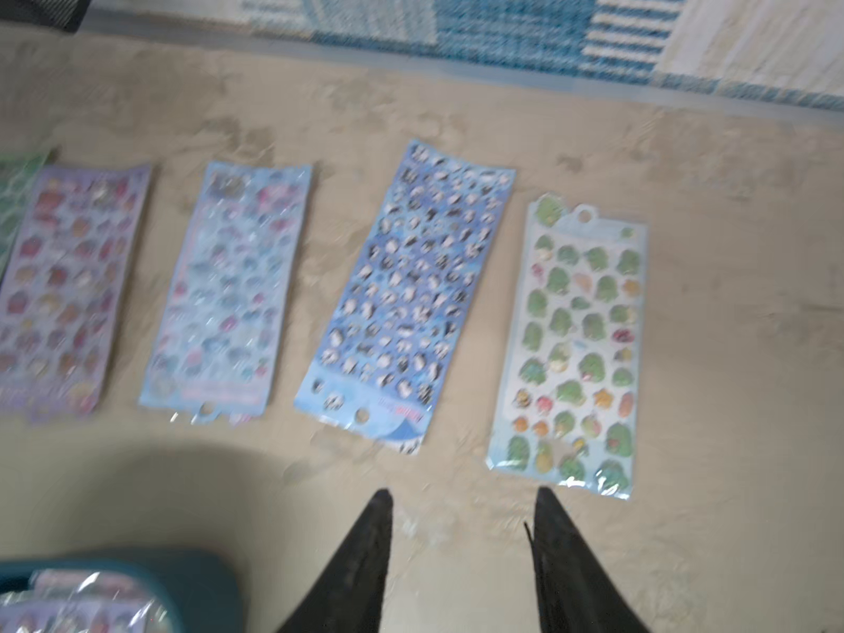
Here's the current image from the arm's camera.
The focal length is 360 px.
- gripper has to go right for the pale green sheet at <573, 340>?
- yep
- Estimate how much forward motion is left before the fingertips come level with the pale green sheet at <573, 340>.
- The pale green sheet at <573, 340>: 16.8 centimeters.
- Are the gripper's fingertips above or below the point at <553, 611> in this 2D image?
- The gripper's fingertips appear above the point at <553, 611> in the 2D image.
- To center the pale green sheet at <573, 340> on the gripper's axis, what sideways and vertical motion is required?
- Go 8.0 centimeters right and 4.7 centimeters down.
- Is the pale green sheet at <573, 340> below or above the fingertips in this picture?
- The pale green sheet at <573, 340> appears above the fingertips in the picture.
